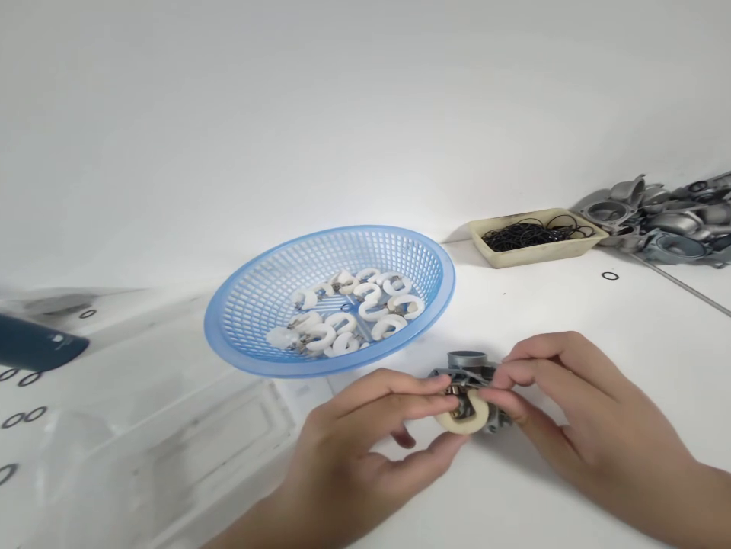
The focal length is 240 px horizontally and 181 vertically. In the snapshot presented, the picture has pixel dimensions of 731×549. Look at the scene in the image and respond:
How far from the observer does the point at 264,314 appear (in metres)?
0.347

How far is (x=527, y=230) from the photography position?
35.5 cm

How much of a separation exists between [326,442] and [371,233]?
0.313m

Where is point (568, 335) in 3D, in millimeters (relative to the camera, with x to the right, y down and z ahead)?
(136, 54, 142)

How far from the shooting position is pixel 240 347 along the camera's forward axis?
24.7cm

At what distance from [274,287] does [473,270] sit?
0.310m

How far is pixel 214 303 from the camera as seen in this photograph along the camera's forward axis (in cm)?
29.8

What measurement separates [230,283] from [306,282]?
0.364 ft

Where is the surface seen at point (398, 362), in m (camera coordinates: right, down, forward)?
(0.038, 0.132, 0.273)

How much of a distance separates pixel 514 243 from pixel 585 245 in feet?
0.321

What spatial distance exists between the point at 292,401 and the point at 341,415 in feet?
0.460

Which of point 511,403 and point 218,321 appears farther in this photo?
point 218,321

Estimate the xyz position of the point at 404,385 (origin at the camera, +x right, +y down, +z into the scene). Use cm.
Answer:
(2.9, 10.8, 17.6)

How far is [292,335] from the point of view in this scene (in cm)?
32.9

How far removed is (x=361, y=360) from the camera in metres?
0.198

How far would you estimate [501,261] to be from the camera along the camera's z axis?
0.329m

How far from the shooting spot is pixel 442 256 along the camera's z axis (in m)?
0.268

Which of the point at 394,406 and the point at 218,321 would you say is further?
the point at 218,321

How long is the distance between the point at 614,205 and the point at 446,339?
383mm

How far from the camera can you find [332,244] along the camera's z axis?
1.311 ft
